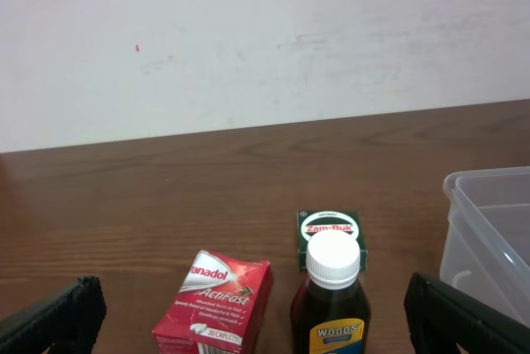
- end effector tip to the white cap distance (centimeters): 10
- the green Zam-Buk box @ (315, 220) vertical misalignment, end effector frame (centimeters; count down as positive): 11
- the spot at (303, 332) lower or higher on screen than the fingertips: lower
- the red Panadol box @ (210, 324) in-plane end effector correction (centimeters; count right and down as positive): -3, 13
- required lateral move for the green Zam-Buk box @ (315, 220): right
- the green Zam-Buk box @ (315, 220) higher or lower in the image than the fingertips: higher
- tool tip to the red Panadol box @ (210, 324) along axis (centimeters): 9
